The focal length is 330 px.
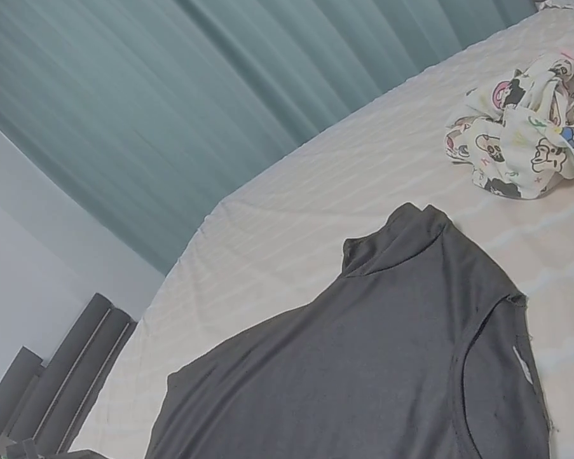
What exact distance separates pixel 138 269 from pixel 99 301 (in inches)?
16.62

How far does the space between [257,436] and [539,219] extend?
0.41m

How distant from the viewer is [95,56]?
166.7cm

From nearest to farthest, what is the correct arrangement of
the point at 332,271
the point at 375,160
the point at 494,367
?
1. the point at 494,367
2. the point at 332,271
3. the point at 375,160

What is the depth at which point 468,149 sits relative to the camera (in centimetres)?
41.4

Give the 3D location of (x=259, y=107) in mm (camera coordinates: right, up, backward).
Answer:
(-145, 622, -1686)

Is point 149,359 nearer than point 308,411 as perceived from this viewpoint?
No

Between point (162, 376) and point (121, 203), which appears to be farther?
point (121, 203)

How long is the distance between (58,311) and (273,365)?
2.36m

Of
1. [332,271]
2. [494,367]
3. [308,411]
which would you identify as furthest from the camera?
[332,271]

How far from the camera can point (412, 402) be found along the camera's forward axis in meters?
0.25

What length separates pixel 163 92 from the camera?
1.75 m

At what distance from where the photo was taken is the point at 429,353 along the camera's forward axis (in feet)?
0.90

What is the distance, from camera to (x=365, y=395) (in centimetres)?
28.8

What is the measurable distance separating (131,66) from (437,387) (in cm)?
201.9

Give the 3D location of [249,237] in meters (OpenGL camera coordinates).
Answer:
(-0.104, -0.021, -0.919)

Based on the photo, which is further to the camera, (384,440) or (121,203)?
(121,203)

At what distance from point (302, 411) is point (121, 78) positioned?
2.00 meters

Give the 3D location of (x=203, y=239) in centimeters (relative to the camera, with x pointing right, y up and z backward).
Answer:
(-34.2, -3.5, -135.3)

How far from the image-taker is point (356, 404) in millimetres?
286

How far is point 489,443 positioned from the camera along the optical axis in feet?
0.58

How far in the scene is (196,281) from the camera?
0.96 m

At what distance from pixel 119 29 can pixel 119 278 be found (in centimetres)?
173.3
